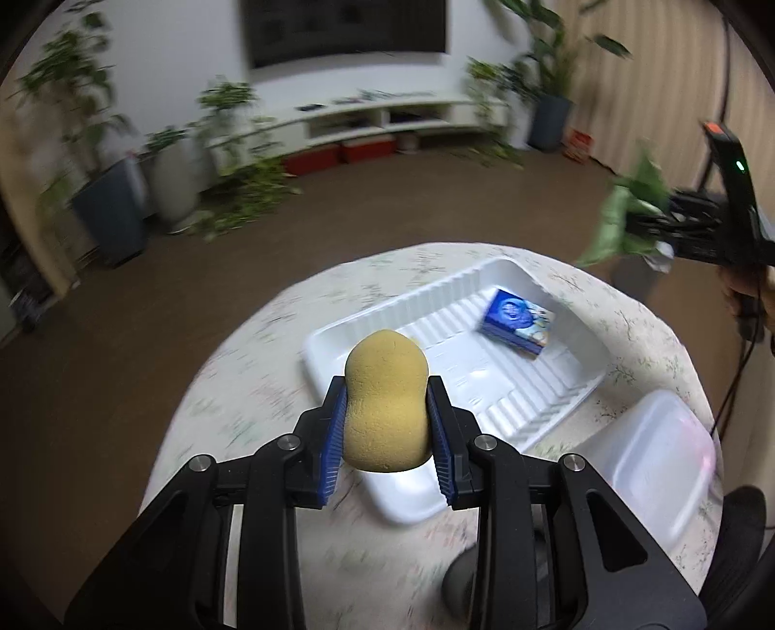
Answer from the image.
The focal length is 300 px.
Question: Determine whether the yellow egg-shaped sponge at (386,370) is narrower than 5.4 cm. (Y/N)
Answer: Y

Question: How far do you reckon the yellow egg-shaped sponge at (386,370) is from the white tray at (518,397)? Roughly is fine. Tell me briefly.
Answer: Looks like 21 cm.

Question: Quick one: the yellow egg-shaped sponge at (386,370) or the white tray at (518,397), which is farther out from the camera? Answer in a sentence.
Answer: It's the white tray.

